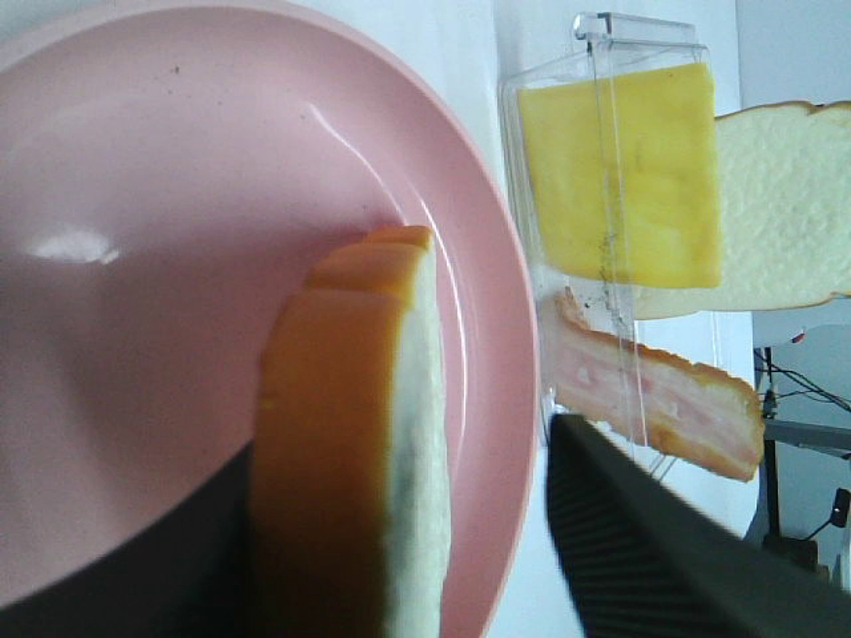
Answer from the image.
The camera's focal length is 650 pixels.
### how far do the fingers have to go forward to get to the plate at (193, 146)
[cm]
Approximately 6.1 cm.

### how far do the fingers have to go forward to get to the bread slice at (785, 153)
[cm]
Approximately 21.5 cm.

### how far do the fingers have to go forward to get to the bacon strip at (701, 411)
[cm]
Approximately 11.8 cm.

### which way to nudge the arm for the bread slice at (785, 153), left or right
Should be right.

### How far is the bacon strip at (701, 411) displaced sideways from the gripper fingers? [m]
My estimate is 0.109 m right.

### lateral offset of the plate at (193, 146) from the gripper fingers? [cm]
It's 5.5 cm left.

